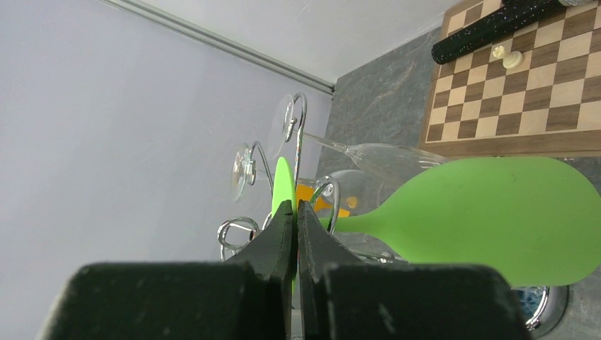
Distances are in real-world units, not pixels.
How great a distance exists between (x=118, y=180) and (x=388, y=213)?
0.811 meters

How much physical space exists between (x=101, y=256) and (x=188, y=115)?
1.411 ft

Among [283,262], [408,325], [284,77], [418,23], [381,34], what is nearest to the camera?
[408,325]

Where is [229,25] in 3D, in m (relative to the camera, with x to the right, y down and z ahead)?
(-0.188, -0.395, 0.822)

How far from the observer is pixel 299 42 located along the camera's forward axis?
825mm

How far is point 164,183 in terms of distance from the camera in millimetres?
834

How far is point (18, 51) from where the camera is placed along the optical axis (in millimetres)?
710

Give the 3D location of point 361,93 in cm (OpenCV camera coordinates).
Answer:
(16.9, -20.9, 82.5)

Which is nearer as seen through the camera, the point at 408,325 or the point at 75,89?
the point at 408,325

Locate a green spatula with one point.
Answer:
(496, 220)

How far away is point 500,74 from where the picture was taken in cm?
43.9

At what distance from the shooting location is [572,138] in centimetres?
34.2

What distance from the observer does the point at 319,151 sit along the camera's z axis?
3.379 ft

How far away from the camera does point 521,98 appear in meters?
0.405

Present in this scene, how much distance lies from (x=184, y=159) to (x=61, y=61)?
370 millimetres

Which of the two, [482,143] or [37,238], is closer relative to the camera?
[482,143]

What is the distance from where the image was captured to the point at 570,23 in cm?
37.2

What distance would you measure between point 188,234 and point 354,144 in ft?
1.705
